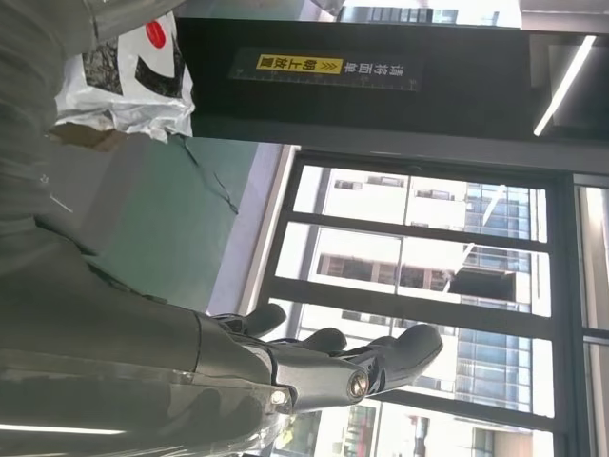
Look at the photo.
What's the range from the camera to the surface at (x=524, y=318)?
(A) 4.458m (B) 2.848m (C) 1.820m
(B) 2.848m
Estimate the true distance between the surface at (x=94, y=189) and the surface at (x=79, y=160).
(A) 0.020m (B) 0.033m
(B) 0.033m
What depth does the camera see the surface at (x=498, y=134) at?
(A) 0.801m (B) 0.370m
(B) 0.370m
Is the gap between the camera and the surface at (x=133, y=248) smaller than 0.98m?
(A) No (B) Yes
(B) Yes
What's the z-distance of the surface at (x=79, y=160) from the camera?
(A) 0.919m (B) 0.599m (C) 0.390m (D) 0.254m
(C) 0.390m
